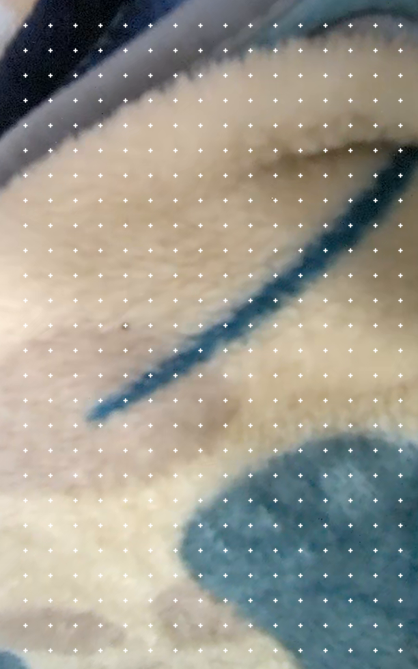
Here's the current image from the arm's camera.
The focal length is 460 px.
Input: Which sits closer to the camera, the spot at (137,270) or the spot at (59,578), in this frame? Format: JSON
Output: {"estimate": "spot at (137,270)"}
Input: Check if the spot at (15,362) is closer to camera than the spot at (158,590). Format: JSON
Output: {"estimate": true}
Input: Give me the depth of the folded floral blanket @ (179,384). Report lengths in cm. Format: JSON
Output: {"estimate_cm": 9.0}
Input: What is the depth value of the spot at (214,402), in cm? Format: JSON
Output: {"estimate_cm": 9.3}
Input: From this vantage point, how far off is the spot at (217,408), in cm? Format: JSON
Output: {"estimate_cm": 9.4}
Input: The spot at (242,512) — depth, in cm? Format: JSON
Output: {"estimate_cm": 10.3}
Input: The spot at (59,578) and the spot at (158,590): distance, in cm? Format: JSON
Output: {"estimate_cm": 1.9}
